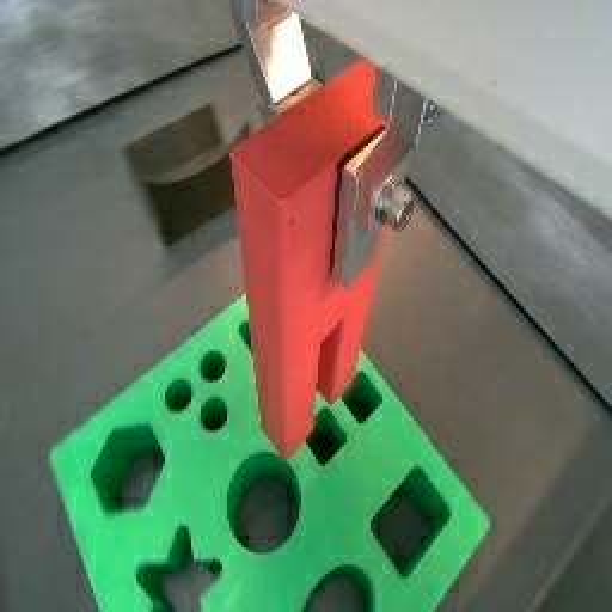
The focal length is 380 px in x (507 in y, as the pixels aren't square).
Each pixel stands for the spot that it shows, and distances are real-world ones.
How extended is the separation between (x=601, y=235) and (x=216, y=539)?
40.0 cm

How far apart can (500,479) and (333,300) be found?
255mm

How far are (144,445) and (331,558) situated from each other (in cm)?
16.9

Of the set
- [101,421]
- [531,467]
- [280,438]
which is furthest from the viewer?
[531,467]

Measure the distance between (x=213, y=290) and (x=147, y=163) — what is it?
0.520ft

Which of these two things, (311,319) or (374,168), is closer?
(374,168)

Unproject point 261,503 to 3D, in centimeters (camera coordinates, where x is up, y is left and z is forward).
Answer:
(-12.1, 3.1, 30.9)

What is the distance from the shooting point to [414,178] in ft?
1.530

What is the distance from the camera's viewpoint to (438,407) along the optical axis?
350mm

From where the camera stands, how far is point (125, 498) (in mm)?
307

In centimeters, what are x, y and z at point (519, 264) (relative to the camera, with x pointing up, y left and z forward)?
(3.5, -23.5, 39.4)

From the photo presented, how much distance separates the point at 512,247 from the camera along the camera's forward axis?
399 mm

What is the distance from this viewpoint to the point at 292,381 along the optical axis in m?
0.171

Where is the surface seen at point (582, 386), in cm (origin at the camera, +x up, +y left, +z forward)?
(-5.7, -27.6, 36.1)

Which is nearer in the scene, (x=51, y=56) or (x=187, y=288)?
(x=187, y=288)

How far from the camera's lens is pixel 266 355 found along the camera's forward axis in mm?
165

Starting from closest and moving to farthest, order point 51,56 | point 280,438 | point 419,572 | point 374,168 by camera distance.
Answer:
point 374,168 < point 280,438 < point 419,572 < point 51,56

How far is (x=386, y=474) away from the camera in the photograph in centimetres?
27.5

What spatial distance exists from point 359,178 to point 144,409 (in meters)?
0.244

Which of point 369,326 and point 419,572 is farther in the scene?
point 369,326

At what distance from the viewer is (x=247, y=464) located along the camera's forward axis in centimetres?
28.6

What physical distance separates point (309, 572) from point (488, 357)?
0.242 m

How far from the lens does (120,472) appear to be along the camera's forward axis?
0.307 meters
